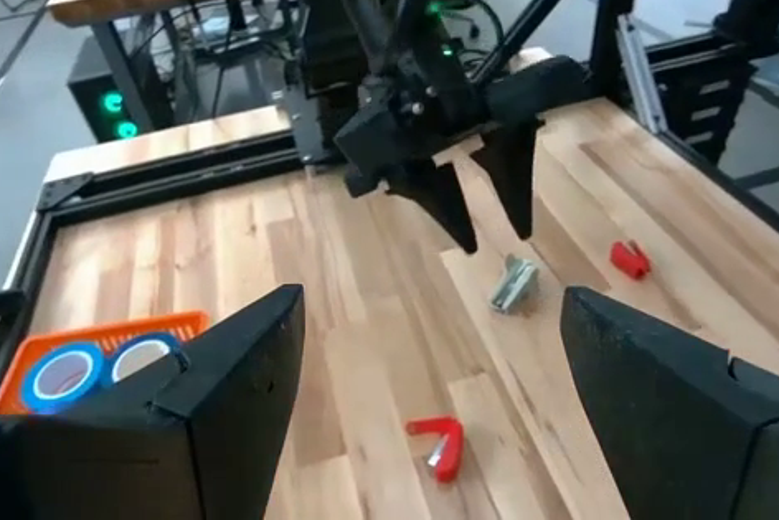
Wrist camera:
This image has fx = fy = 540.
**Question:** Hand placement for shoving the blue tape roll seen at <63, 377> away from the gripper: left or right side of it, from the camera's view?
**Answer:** right

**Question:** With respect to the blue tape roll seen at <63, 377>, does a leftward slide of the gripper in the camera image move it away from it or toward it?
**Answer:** toward it

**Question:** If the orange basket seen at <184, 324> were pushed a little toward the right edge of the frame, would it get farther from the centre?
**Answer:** no

